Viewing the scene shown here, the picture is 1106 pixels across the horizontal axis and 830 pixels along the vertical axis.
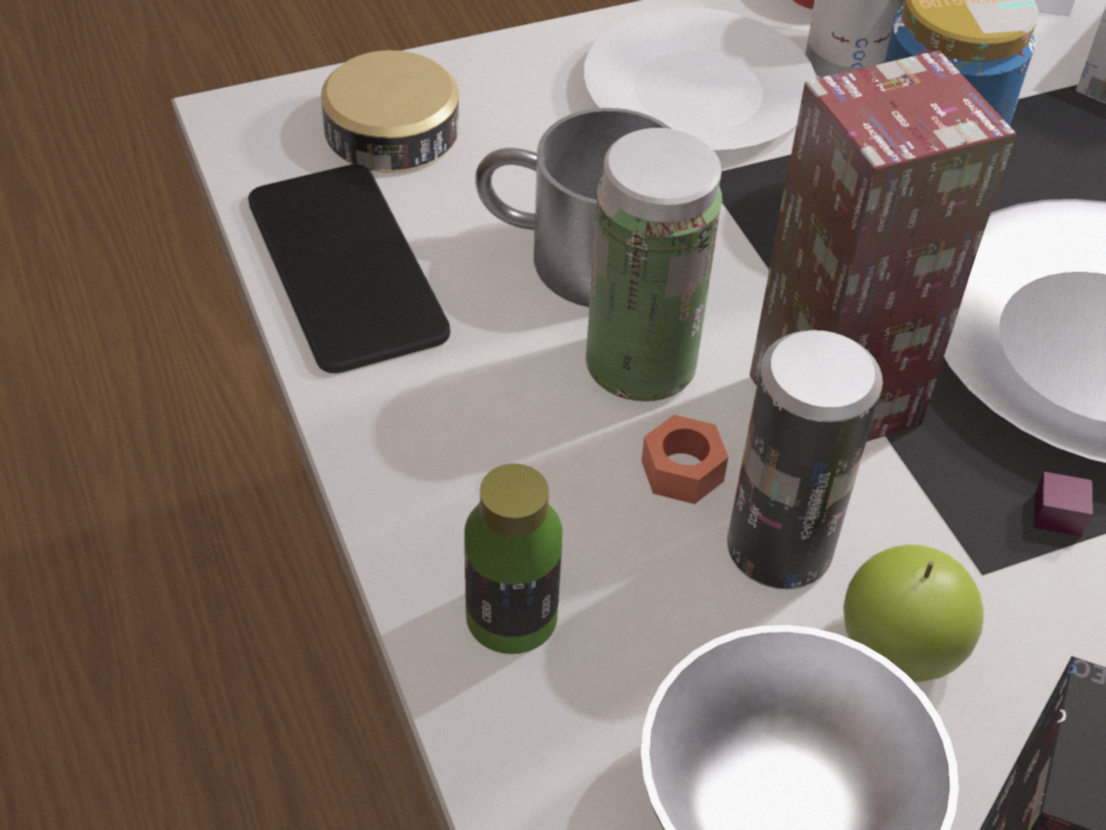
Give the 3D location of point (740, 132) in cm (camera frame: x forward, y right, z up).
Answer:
(96.8, 11.8, 17.8)

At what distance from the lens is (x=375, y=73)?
957mm

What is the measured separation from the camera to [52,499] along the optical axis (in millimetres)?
1667

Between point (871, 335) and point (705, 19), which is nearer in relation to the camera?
point (871, 335)

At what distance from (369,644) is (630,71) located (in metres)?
0.751

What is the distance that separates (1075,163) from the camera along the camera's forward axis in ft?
3.198

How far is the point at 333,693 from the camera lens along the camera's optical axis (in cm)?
152.0

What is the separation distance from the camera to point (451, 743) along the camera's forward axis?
693 mm

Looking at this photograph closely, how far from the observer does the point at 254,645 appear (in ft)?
5.099

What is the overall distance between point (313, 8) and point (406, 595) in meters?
1.704

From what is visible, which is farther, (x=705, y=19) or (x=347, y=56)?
(x=347, y=56)

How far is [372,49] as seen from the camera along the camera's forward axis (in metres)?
2.217

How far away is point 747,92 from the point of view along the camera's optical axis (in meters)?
1.006

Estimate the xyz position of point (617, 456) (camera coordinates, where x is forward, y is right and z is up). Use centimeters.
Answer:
(80.6, 3.4, -2.2)

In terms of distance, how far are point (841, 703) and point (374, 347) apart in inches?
12.55

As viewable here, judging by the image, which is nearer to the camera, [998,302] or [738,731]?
[738,731]

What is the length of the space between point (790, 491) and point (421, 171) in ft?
1.212
